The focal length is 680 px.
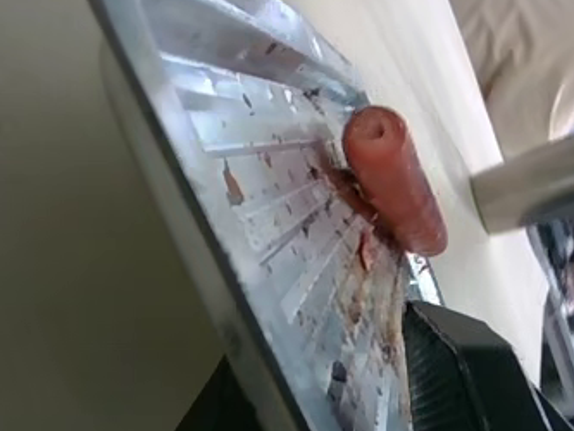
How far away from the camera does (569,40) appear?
103.0 centimetres

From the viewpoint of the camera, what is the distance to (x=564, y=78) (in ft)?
3.422

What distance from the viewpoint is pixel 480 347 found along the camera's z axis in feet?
0.246

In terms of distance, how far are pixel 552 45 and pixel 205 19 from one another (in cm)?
105.6

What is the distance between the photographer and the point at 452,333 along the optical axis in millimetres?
81

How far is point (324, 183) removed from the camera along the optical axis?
0.113 metres

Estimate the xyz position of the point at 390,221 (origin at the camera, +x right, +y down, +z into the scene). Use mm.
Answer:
(21, 1, 141)

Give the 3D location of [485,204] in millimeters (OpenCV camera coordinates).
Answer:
(146, -8, 502)

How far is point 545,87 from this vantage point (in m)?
1.047

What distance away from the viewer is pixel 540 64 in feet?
3.412

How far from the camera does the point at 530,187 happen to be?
47.8 centimetres

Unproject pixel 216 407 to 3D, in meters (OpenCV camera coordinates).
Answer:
(-0.008, 0.021, 0.071)

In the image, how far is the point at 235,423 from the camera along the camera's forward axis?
6.8 centimetres
